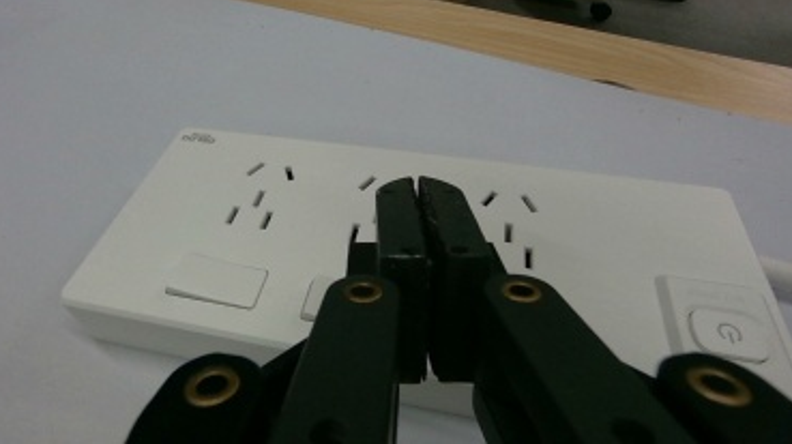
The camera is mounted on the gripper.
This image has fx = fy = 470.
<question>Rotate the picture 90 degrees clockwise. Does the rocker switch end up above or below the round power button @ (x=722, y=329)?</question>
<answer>above</answer>
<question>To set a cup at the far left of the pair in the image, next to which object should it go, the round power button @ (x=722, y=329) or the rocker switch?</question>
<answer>the rocker switch</answer>
